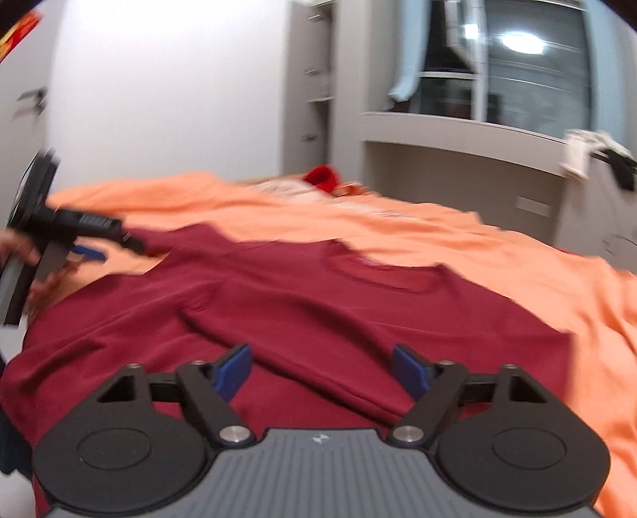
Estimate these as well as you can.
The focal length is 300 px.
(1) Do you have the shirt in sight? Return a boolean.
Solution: True
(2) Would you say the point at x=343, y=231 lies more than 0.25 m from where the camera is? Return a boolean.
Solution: True
